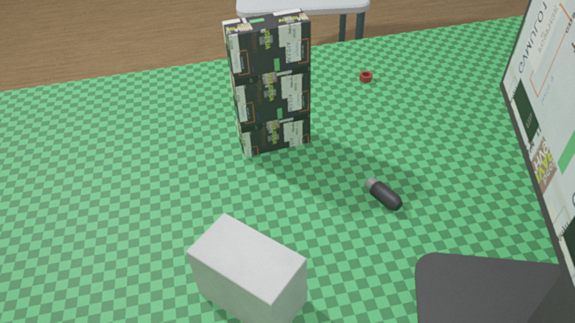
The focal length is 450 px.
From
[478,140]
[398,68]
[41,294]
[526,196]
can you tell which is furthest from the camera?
[398,68]

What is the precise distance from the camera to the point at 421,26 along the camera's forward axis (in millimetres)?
2279

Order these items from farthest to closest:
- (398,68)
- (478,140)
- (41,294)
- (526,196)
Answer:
(398,68), (478,140), (526,196), (41,294)

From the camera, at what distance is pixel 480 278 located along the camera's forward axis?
459 millimetres

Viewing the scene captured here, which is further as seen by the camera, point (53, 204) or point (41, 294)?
point (53, 204)

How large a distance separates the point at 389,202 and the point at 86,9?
253.9 centimetres

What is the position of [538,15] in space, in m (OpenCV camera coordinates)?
(0.224, -0.130, 0.403)

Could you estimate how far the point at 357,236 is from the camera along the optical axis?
514 millimetres

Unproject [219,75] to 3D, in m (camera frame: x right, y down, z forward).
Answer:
(-0.114, -0.145, 0.762)

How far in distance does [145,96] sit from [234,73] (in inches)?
10.37

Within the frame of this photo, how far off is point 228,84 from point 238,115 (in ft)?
0.60

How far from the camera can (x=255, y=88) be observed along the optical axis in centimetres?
54.3

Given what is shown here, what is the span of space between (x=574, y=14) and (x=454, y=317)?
280 millimetres

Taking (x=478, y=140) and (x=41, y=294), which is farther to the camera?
(x=478, y=140)

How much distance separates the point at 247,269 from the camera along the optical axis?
1.315 feet

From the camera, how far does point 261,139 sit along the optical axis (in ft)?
1.97

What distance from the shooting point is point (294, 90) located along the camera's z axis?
563 millimetres

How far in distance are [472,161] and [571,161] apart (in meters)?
0.27

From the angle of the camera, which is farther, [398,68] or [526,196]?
[398,68]

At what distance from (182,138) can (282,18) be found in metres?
0.24

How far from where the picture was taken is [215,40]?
7.372 ft

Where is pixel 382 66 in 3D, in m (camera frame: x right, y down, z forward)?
(0.161, -0.161, 0.765)

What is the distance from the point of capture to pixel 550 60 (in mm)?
373
